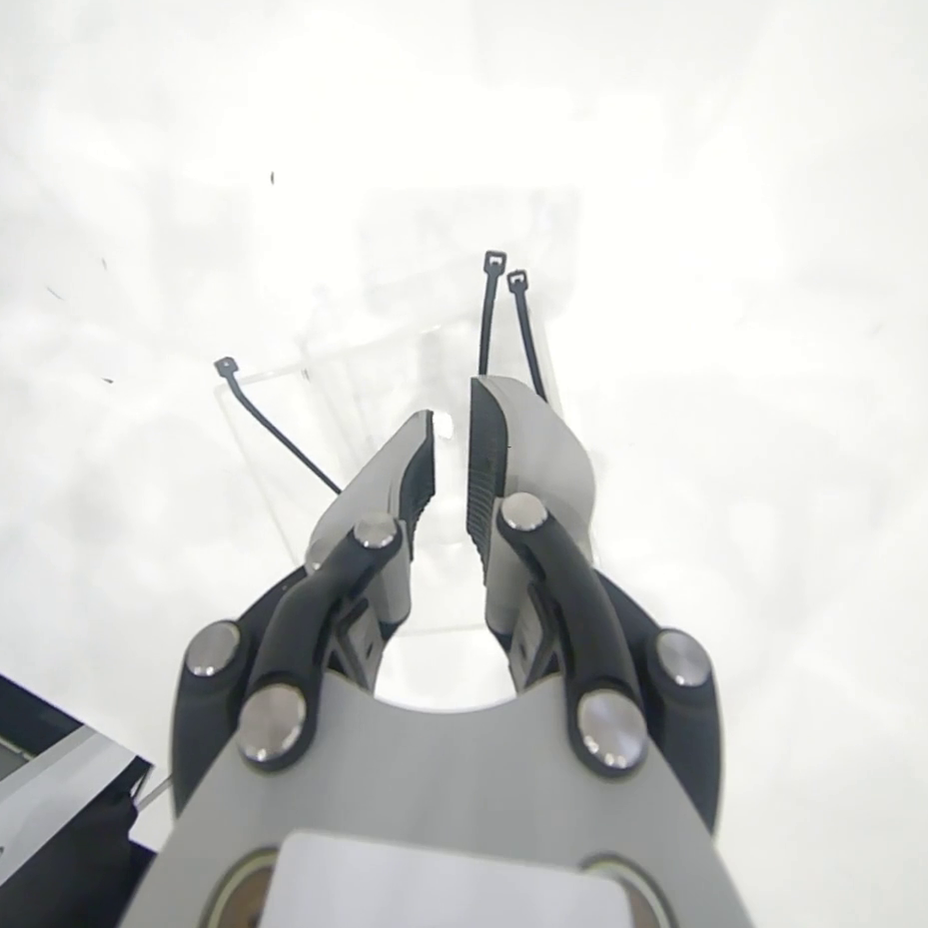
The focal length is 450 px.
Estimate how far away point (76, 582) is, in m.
0.228
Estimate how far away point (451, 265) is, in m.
0.145
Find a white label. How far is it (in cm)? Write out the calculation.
Location: (348, 902)
Opposite edges: (267, 900), (626, 900)
Size in pixels = 626 - 267 = 359 px
Real size ≈ 3.6 cm
Depth = focal length * real size / size in pixels = 450 * 3.6 / 359 = 4.5 cm
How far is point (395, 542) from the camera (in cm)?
8.3
